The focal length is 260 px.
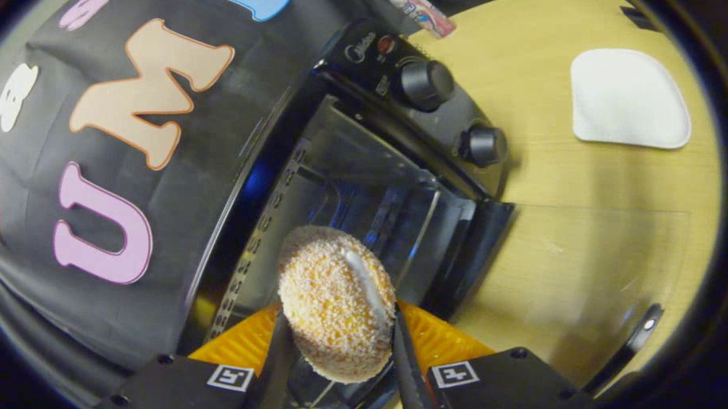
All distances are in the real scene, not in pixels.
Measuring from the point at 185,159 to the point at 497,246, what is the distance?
594 millimetres

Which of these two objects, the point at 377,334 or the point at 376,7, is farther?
the point at 376,7

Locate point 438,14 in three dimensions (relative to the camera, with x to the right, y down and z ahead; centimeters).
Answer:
(16.7, -44.9, 38.8)

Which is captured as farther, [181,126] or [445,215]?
[181,126]

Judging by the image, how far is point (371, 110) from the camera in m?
0.132

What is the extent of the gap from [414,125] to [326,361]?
0.490 ft

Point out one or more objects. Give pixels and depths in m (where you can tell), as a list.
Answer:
- light wooden table (530,62): 0.248 m
- white square dish (629,99)
- small tube (417,8)
- black toaster oven (378,166)
- black cloth wall (146,166): 0.423 m
- door handle (633,342)

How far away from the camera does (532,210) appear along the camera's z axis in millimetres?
195

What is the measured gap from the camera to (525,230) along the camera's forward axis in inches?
7.59

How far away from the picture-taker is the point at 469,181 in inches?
7.38

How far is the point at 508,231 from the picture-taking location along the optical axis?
20.5 centimetres

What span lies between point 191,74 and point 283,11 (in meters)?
0.329

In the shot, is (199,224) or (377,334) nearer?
(377,334)

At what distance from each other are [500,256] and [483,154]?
0.101 m

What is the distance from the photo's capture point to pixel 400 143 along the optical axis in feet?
0.504

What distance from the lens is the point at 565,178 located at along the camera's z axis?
0.592 ft

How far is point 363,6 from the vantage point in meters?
0.634

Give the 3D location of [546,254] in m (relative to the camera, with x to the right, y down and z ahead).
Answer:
(0.146, 0.045, 0.169)
